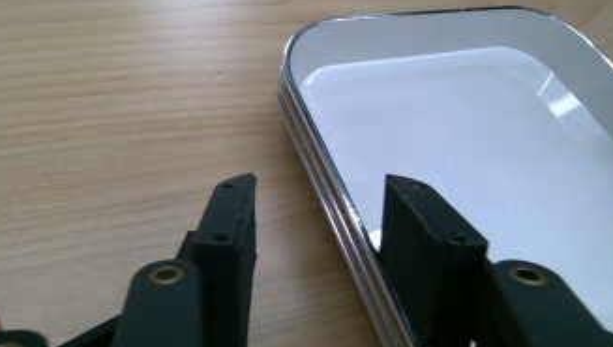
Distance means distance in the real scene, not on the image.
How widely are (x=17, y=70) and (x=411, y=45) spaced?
16.7 centimetres

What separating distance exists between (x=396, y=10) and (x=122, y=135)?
16.4 cm

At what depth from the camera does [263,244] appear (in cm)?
13.6

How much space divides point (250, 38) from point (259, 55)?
0.011 metres

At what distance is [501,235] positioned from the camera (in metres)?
0.162

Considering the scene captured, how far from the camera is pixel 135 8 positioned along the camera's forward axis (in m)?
0.182

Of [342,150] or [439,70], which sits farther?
[439,70]

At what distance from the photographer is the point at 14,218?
0.120 m

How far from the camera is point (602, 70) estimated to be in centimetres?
19.8

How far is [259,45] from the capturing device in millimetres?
188

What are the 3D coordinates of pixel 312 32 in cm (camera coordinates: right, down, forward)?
(0.2, -5.6, 16.5)

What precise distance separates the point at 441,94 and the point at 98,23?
6.18 inches

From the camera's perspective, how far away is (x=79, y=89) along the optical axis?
0.496ft

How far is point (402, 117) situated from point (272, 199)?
74 millimetres

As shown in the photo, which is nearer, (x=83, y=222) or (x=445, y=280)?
(x=445, y=280)

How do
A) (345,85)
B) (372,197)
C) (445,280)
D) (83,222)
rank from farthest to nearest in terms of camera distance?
(345,85) > (372,197) > (83,222) > (445,280)

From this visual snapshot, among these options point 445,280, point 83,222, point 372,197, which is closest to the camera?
point 445,280

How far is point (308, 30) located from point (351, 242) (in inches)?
3.76

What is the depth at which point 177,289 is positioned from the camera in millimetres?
63

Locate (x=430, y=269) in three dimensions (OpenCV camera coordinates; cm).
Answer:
(2.3, 1.8, 7.7)

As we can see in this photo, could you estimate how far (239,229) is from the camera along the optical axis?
7.6 cm

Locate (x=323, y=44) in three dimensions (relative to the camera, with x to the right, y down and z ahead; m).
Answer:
(0.007, -0.054, 0.173)

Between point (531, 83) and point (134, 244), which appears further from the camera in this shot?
point (531, 83)
